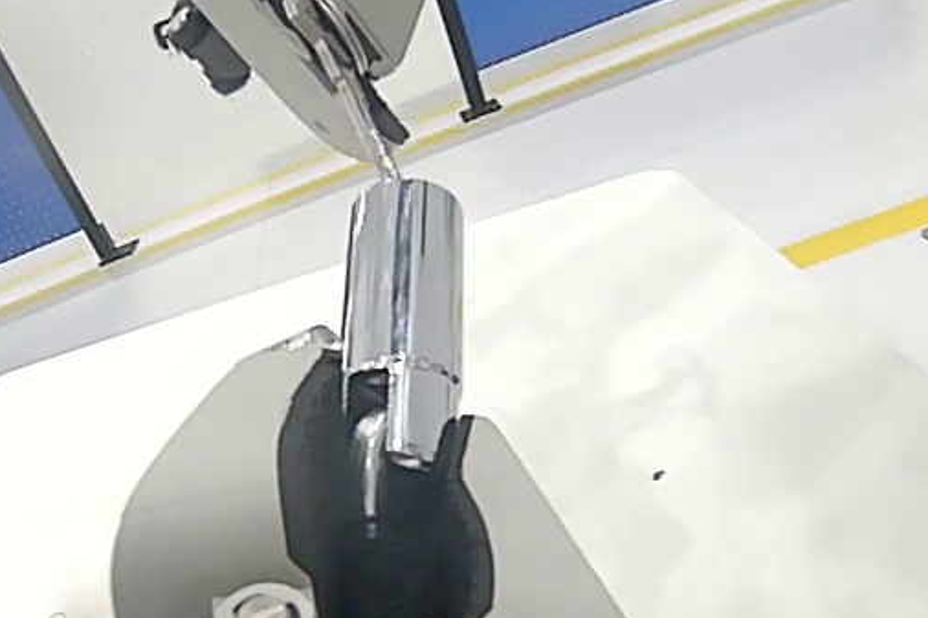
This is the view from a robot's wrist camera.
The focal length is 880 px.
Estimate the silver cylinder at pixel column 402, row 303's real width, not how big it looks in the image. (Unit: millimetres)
Around 17 mm
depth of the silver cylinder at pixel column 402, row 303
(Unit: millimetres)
Around 128 mm
